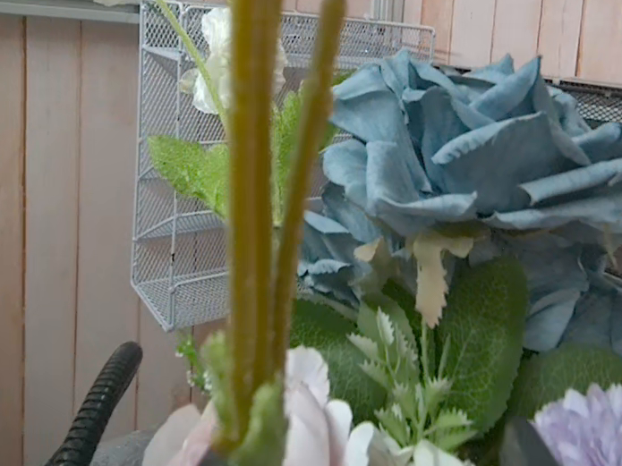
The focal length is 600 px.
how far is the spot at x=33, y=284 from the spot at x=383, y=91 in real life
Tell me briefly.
60.9 centimetres

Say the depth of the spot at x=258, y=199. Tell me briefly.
I'd estimate 6.4 centimetres.

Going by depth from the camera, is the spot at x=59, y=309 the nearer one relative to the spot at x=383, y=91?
no

